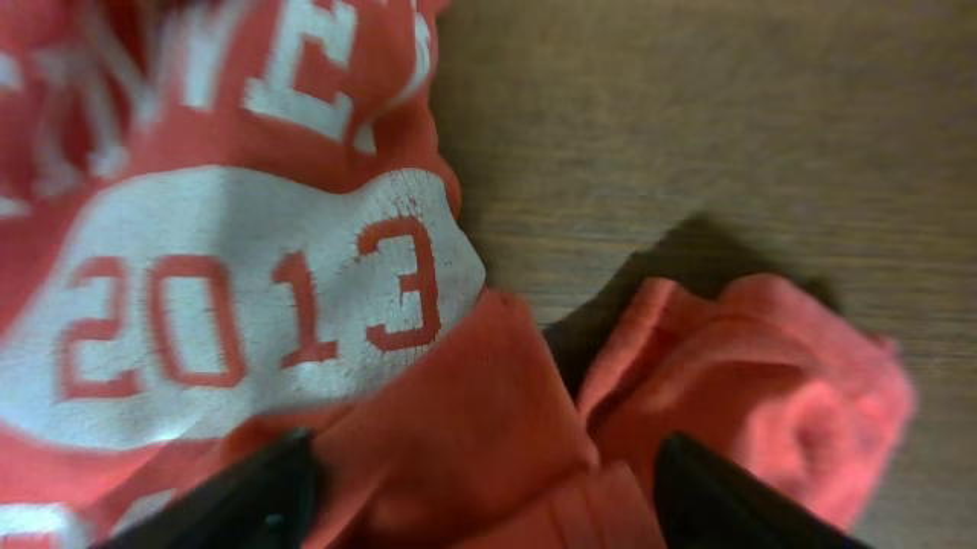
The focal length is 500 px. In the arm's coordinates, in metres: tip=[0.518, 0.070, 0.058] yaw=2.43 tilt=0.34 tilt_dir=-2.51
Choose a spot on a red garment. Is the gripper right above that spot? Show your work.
Red garment: pixel (241, 273)
Spot straight below the gripper: (480, 437)
Offset right in the picture ≈ -0.054 m
Offset up in the picture ≈ 0.032 m
Picture right, in the arm's axes = (cos(yaw), sin(yaw)) = (cos(2.43), sin(2.43)) = (-0.757, 0.653)
Picture up, in the arm's axes = (-sin(yaw), cos(yaw)) = (-0.653, -0.757)
Move = offset right × picture right + offset up × picture up = -0.054 × (-0.757, 0.653) + 0.032 × (-0.653, -0.757) = (0.020, -0.059) m
New position = tip + move = (0.518, 0.070) + (0.020, -0.059) = (0.538, 0.011) m
Distance to move = √(0.020² + (-0.059)²) = 0.062 m
Lined up (within 0.02 m)? 0.062 ≥ 0.02, so no
